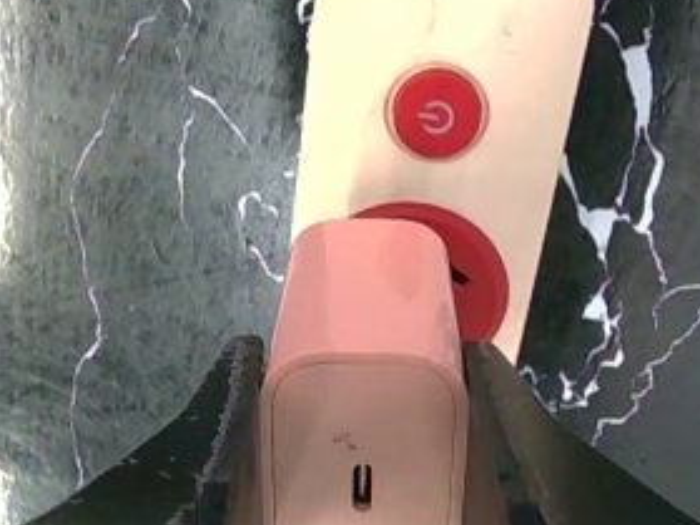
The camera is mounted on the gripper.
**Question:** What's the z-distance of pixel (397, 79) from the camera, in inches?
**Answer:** 6.5in

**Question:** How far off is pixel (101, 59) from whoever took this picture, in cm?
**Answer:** 19.7cm

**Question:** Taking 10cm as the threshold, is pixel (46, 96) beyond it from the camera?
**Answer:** yes

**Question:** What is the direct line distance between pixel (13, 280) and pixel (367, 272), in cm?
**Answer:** 11.0cm

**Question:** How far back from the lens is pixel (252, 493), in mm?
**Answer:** 89mm

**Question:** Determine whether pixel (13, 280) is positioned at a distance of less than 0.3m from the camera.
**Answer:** yes

